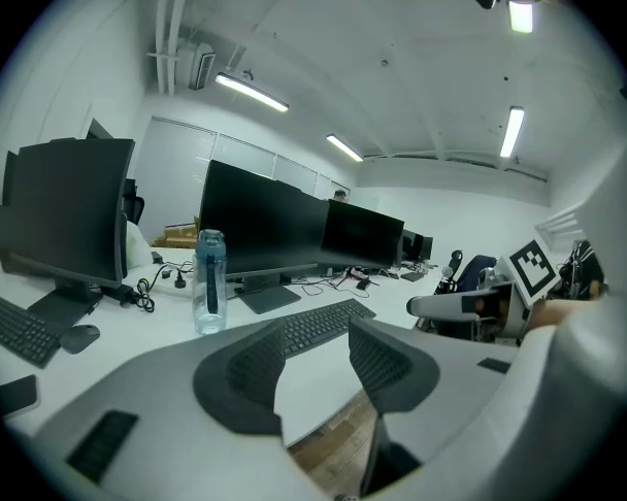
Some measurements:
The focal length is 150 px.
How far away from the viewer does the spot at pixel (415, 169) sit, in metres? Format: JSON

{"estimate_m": 3.44}

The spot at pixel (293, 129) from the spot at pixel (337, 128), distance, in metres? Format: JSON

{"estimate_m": 1.22}

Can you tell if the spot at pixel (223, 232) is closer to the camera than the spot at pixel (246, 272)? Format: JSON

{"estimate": true}

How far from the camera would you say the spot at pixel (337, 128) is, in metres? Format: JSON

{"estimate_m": 3.29}

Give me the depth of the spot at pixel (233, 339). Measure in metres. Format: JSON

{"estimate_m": 0.07}

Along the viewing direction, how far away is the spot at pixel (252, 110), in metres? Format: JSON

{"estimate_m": 2.22}

